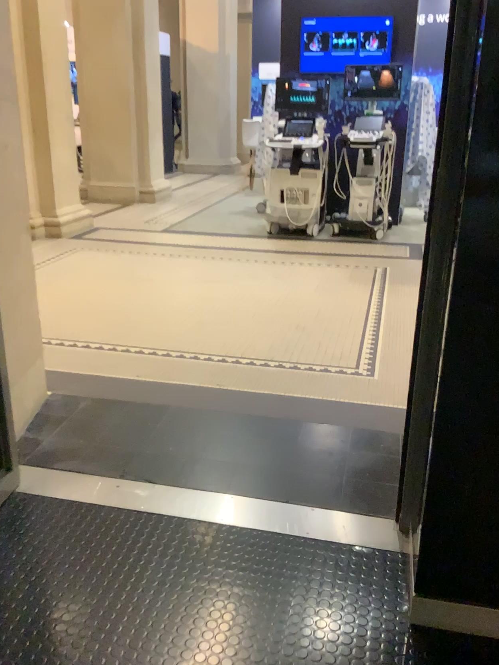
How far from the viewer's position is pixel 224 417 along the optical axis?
283cm

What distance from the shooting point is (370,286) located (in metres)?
4.80

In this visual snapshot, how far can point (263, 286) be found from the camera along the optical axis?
4.82 metres

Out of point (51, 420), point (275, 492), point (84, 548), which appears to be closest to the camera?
point (84, 548)

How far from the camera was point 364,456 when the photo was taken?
251 cm

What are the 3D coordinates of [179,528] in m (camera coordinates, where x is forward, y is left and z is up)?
(2.06, 0.22, -0.63)

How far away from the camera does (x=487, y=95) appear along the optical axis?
1.28 m

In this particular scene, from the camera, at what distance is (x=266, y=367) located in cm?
334

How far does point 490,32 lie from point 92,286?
154 inches

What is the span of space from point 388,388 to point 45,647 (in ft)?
6.46

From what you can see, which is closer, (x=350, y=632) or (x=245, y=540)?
(x=350, y=632)

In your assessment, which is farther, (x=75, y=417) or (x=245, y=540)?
(x=75, y=417)

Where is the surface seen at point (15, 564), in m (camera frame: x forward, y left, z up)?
(1.91, 0.70, -0.70)

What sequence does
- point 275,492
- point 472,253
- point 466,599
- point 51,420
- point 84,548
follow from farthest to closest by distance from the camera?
point 51,420 > point 275,492 > point 84,548 > point 466,599 > point 472,253

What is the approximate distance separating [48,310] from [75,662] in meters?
2.95

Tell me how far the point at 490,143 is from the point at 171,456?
5.49 ft

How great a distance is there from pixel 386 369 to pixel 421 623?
1.72 meters

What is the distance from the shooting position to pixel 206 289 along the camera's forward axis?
472cm

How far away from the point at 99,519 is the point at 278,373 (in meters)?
1.40

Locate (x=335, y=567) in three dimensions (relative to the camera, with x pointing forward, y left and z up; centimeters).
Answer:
(192, -26, -70)

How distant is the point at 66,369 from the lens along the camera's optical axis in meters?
3.27

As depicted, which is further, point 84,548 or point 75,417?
point 75,417

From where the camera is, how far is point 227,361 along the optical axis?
341cm
